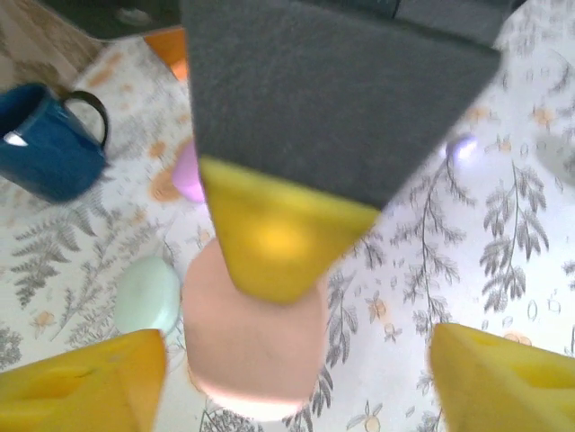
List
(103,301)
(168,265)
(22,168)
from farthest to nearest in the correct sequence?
1. (22,168)
2. (103,301)
3. (168,265)

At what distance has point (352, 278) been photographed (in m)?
0.233

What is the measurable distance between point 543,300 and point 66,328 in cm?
33.2

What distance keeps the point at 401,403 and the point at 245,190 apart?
7.02 inches

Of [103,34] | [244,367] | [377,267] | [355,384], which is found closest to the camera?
[244,367]

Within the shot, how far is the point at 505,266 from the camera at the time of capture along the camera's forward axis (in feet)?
0.691

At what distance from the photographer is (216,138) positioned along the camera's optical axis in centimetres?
6.1

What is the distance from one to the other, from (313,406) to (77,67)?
0.557 metres

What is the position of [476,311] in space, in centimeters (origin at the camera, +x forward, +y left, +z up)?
(20.2, -10.8, -5.5)

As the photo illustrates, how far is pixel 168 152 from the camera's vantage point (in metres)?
0.355

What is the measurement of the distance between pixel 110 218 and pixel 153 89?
0.186 meters

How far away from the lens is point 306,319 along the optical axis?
0.089 m

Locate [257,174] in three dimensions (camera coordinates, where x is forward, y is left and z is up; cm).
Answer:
(6.2, 0.6, 0.7)

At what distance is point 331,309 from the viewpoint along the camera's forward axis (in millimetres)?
226

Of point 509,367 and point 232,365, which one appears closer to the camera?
point 509,367

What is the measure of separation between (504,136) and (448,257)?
110 mm

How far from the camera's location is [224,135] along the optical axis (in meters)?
0.060

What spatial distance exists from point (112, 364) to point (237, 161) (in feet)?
0.158

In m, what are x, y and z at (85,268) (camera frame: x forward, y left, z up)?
(0.303, 0.178, -0.045)

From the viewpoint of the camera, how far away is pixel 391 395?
19.2 cm

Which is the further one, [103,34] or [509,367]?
[103,34]

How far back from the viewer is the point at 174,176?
0.295 metres

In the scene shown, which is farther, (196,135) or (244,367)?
(244,367)
